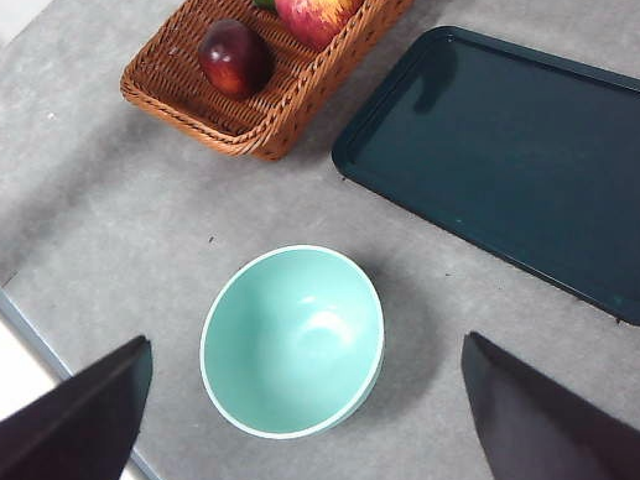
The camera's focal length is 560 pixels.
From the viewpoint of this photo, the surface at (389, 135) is 45.2cm away.
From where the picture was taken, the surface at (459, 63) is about 46.2cm away.
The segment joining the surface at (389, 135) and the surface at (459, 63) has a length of 8.6cm.
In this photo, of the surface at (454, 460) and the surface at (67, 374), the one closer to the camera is the surface at (454, 460).
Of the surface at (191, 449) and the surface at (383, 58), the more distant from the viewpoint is the surface at (383, 58).
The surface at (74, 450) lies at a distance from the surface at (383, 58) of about 46.2cm.
